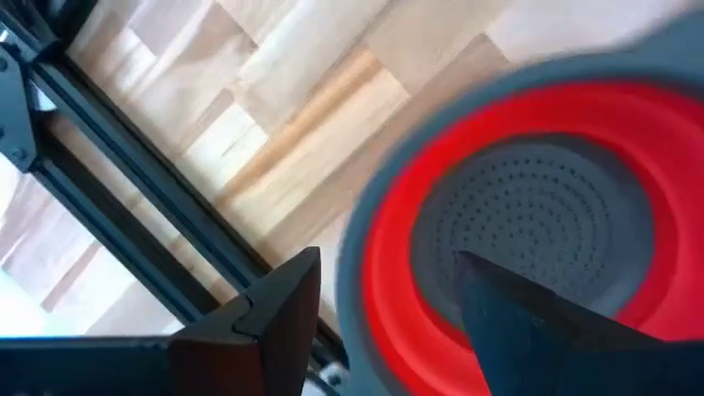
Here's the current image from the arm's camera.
camera range to the surface at (x=28, y=299) ... 304 millimetres
the surface at (x=513, y=61) depth (from camera) ... 197 millimetres
the surface at (x=139, y=199) to the surface at (x=30, y=140) dist ... 75 millimetres
est. distance the surface at (x=28, y=299) to the surface at (x=43, y=162) ... 146 millimetres
